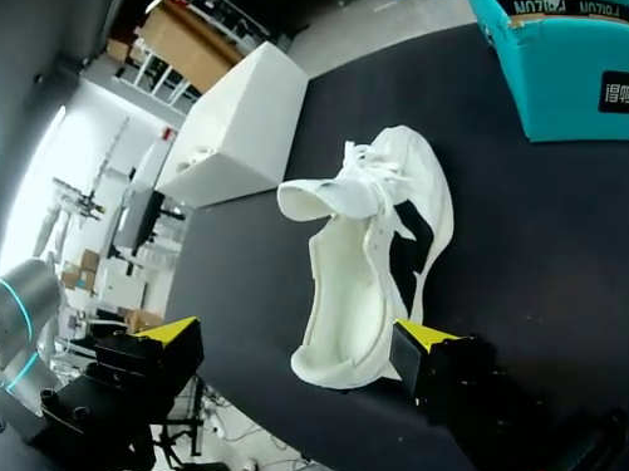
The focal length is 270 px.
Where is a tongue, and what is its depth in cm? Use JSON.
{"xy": [305, 200], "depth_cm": 20.2}
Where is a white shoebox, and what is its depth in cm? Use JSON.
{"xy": [230, 150], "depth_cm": 40.2}
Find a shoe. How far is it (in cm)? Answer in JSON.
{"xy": [387, 204], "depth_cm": 21.5}
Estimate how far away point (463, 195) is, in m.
0.252
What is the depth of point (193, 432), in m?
1.461
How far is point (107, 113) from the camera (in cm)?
339.2
